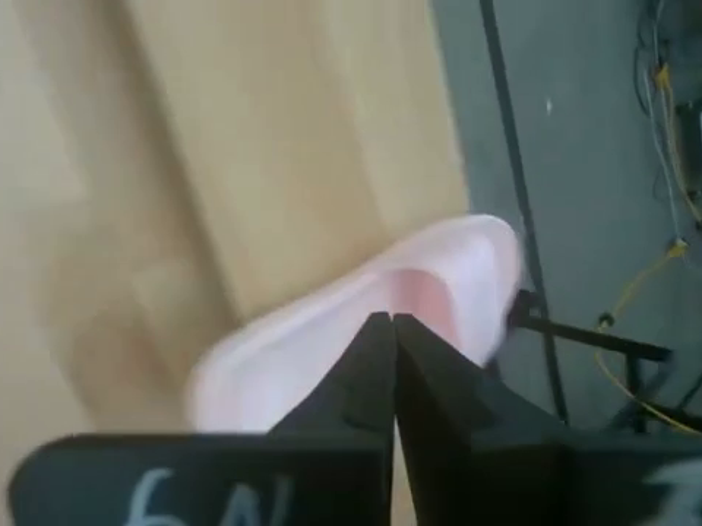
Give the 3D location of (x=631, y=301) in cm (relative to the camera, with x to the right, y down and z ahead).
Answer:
(136.8, 18.9, 232.9)

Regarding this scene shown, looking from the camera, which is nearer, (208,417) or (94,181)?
(208,417)

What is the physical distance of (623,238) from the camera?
2.25 metres

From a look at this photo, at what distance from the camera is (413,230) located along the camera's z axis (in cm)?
32.3

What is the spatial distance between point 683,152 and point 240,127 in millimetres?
2965

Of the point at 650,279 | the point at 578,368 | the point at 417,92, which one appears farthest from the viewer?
the point at 650,279

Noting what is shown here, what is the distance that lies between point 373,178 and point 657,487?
27.5cm

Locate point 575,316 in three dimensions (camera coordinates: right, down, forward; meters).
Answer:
(0.968, 0.230, 2.061)

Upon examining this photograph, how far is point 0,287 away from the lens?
0.785 ft

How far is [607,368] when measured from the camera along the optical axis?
2.23 m

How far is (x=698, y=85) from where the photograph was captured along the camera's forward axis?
2.57 m

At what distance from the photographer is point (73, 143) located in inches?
9.91

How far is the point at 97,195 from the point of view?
0.26 m

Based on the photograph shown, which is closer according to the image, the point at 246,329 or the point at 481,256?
the point at 246,329

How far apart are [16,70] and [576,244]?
2.12 metres

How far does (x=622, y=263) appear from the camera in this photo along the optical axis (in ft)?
7.40

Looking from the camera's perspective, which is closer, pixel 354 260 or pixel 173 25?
pixel 173 25

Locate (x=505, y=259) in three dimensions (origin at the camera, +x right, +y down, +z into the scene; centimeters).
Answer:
(10.0, -0.2, 31.0)

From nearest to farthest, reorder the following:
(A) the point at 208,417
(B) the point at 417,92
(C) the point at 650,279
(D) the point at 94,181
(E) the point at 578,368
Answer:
(A) the point at 208,417 → (D) the point at 94,181 → (B) the point at 417,92 → (E) the point at 578,368 → (C) the point at 650,279

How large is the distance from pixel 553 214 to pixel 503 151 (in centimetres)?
38.9

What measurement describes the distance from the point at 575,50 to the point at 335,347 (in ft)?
7.00

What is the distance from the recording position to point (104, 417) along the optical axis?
0.891ft
